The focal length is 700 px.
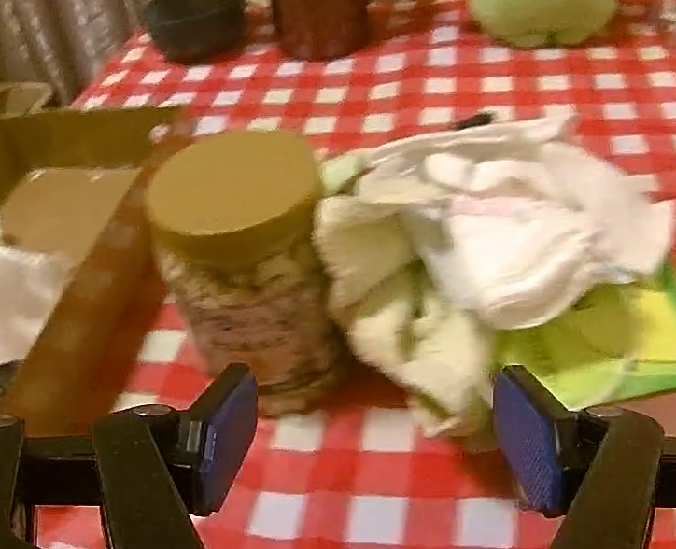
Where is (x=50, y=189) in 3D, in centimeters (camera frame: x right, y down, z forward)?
(-27.6, -7.7, 62.8)

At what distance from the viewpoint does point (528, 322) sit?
0.273m

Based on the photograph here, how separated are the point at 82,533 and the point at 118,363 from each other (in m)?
0.130

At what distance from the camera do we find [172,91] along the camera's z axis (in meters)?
0.743

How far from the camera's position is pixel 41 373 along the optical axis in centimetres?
38.9

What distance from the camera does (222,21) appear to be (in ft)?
2.491

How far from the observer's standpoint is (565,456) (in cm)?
10.0

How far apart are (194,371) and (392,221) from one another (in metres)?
0.181

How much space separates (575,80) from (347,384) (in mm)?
393

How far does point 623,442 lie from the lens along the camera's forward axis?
9.1 centimetres

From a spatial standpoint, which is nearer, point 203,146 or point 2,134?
point 203,146

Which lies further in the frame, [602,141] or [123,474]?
[602,141]

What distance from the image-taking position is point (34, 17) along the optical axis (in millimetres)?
1942

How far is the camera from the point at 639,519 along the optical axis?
7.2 cm

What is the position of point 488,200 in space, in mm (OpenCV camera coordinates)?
(72, -35, 329)

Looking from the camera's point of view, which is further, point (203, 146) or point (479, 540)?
point (203, 146)

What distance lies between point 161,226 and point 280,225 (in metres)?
0.061

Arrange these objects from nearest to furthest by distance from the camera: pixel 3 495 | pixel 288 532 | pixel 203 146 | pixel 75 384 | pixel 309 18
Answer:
pixel 3 495
pixel 288 532
pixel 203 146
pixel 75 384
pixel 309 18

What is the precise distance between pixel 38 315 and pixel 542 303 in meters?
0.365

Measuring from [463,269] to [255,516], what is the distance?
17.7 cm

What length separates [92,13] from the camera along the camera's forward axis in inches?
75.29

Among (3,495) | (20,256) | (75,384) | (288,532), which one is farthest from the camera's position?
(20,256)

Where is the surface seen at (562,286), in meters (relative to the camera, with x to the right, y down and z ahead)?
(0.089, 0.006, 0.268)
